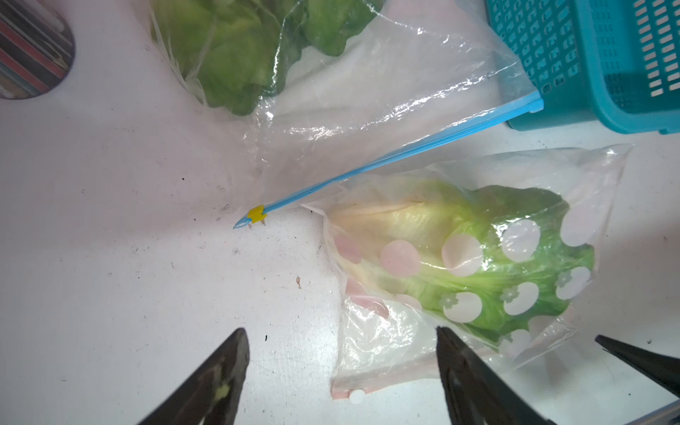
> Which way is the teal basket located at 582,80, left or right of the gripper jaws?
Looks like right.
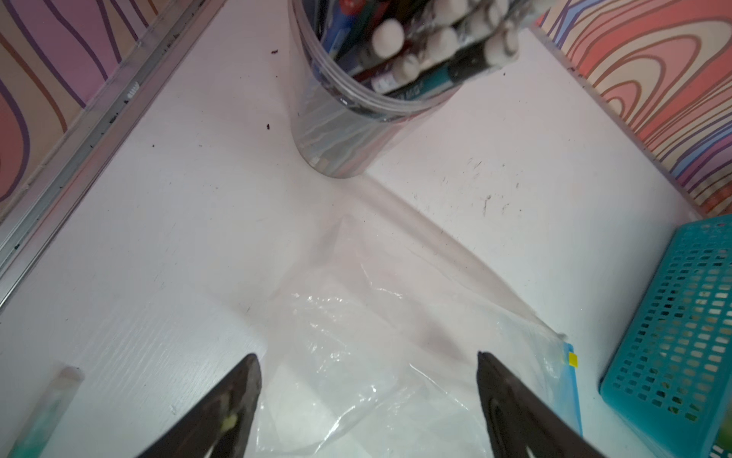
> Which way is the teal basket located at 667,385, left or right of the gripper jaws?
Looks like right.
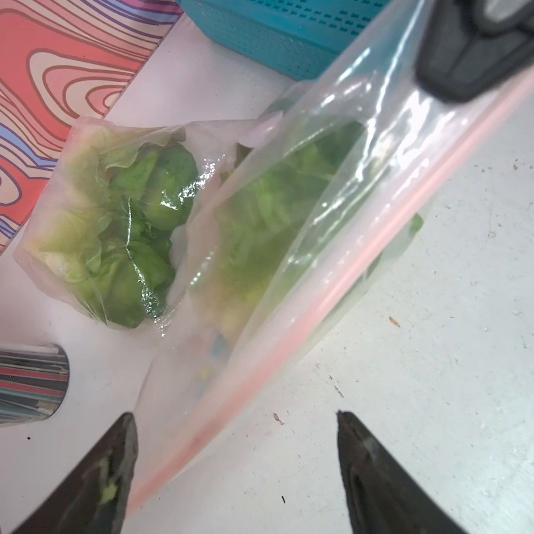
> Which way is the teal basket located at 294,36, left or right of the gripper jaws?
Looks like right.
